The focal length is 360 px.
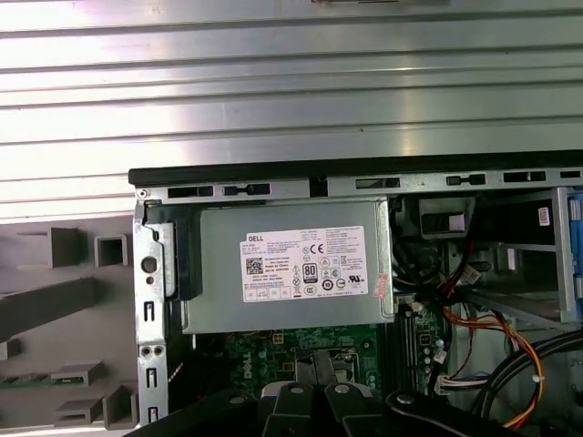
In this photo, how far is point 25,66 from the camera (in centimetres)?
37.8

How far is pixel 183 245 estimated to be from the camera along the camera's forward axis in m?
0.213

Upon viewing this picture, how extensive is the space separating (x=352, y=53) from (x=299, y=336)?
0.307m

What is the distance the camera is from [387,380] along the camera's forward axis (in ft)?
1.182

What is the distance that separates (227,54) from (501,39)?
30.3cm

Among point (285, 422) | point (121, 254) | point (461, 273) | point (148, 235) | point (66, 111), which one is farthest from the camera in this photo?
point (66, 111)

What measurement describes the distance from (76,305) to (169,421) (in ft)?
0.999

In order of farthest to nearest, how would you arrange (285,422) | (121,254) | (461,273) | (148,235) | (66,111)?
(66,111)
(121,254)
(461,273)
(148,235)
(285,422)

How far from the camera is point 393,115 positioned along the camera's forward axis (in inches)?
15.40

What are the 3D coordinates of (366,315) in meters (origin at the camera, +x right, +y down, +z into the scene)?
(0.047, 0.058, 0.224)

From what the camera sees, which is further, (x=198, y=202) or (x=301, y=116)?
(x=301, y=116)

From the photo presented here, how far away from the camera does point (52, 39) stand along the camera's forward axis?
37.9 cm

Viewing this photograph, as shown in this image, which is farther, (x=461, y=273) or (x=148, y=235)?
(x=461, y=273)

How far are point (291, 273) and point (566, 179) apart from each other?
0.180m

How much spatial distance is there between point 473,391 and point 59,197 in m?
0.456

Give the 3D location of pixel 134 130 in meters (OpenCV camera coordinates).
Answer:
(-0.167, -0.098, 0.381)

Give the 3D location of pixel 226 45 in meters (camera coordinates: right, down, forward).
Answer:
(-0.071, -0.193, 0.387)

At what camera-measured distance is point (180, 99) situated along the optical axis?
0.384 meters

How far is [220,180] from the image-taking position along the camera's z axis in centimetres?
21.3

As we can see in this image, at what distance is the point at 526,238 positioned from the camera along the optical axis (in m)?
0.262

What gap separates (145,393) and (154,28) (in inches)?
14.29

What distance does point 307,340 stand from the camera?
0.363m

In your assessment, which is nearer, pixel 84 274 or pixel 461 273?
pixel 461 273
